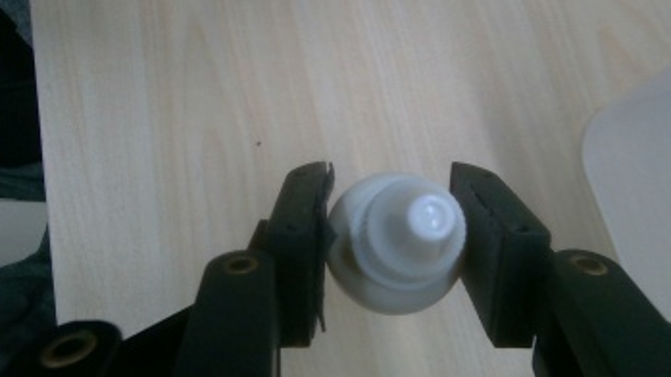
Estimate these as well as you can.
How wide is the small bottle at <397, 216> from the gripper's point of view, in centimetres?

The span of the small bottle at <397, 216> from edge to edge is 2.5 centimeters.

